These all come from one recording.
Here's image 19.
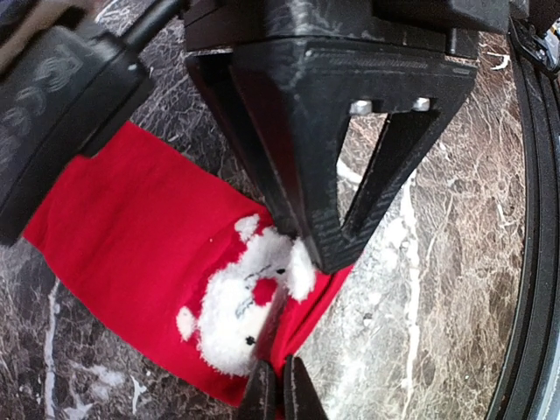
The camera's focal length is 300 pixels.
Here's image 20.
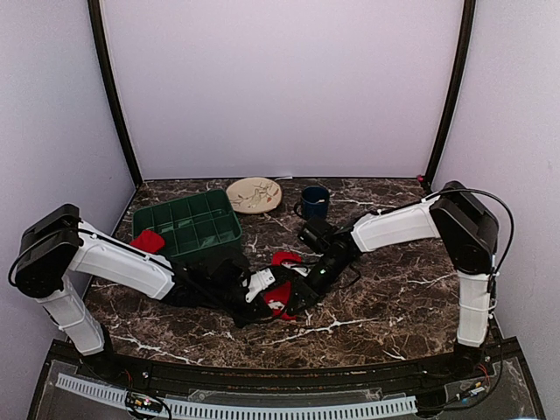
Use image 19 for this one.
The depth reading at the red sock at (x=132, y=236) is 0.116 m.
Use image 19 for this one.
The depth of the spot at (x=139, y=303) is 0.106 m.
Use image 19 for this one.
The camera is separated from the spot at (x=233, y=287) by 0.107 m.
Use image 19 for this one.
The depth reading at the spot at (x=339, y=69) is 0.047 m.
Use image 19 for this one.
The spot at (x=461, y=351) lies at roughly 0.123 m from the camera.
